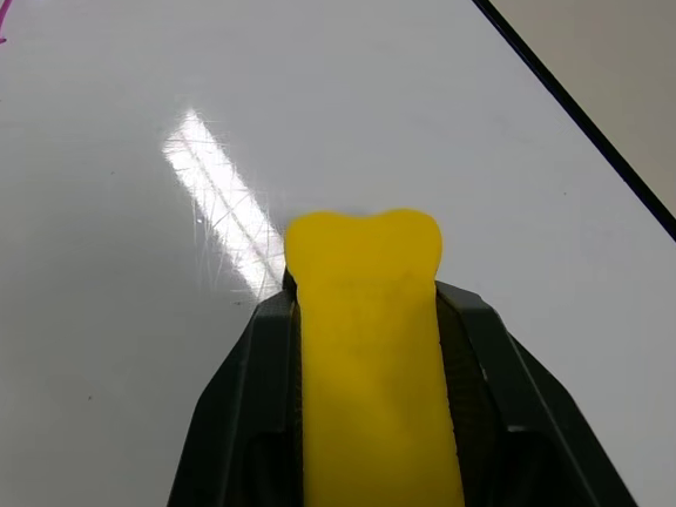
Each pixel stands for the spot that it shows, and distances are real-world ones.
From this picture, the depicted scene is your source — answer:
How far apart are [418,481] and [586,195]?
0.310 ft

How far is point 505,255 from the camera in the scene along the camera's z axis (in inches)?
4.68

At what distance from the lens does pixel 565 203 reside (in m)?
0.127

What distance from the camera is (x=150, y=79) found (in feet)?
0.407

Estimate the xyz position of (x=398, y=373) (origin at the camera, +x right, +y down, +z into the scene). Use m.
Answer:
(0.011, 0.021, 0.082)

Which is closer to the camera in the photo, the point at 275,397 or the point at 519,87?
the point at 275,397

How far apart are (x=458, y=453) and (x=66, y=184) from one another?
107 mm

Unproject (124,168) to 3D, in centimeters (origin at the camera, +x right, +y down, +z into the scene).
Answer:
(-5.4, -2.1, 11.5)

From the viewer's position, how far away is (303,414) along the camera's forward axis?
0.076 meters

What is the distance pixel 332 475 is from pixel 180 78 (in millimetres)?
108

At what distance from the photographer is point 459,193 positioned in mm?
125

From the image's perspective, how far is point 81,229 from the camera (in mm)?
108

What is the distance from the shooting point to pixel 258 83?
0.129 m

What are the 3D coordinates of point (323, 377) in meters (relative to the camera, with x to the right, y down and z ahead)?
(-0.003, 0.022, 0.080)

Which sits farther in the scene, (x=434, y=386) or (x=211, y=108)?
(x=211, y=108)

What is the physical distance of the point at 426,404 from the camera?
8.0 cm

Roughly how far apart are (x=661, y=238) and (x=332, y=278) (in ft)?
0.318

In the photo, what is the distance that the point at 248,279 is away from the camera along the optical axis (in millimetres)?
110

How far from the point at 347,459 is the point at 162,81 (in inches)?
4.20

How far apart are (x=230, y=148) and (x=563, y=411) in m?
0.096

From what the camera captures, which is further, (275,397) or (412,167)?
(412,167)
